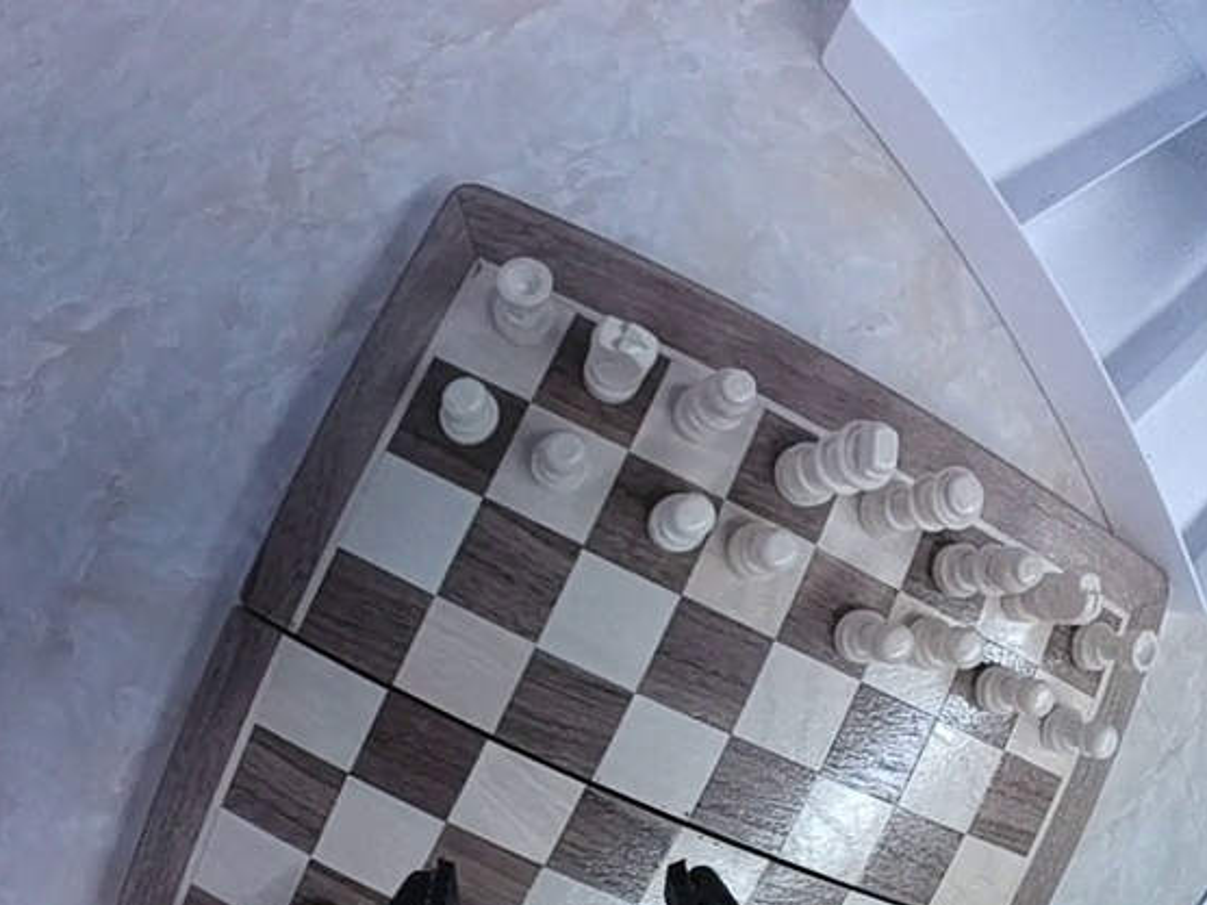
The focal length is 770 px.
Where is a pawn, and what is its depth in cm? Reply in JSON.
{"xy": [682, 521], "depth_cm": 19.3}
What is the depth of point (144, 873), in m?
0.200
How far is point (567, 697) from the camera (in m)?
0.208
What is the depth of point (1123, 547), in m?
0.217
